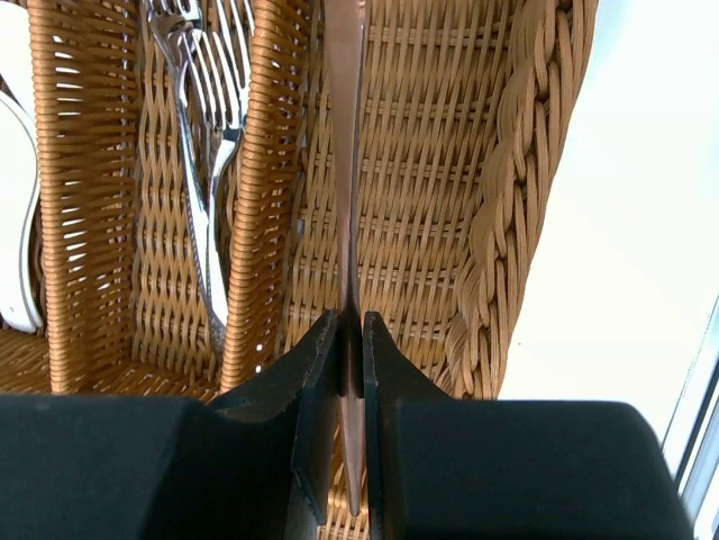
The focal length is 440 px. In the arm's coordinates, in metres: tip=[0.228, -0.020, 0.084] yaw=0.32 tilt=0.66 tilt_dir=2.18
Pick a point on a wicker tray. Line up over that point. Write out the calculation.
Wicker tray: pixel (473, 83)
Spot straight below the gripper: (388, 273)
Gap right in the picture: about 0.036 m
Gap up in the picture: about 0.085 m
Picture right, in the arm's axes = (cos(yaw), sin(yaw)) = (cos(0.32), sin(0.32)) = (0.949, 0.315)
Picture up, in the arm's axes = (-sin(yaw), cos(yaw)) = (-0.315, 0.949)
Move = gap right * picture right + gap up * picture up = 0.036 * (0.949, 0.315) + 0.085 * (-0.315, 0.949) = (0.007, 0.092) m
Goal = tip + move = (0.228, -0.020) + (0.007, 0.092) = (0.235, 0.072) m
Distance to move = sqrt(0.007^2 + 0.092^2) = 0.092 m
Lined up to begin with (within 0.02 m)? 0.092 >= 0.02, so no
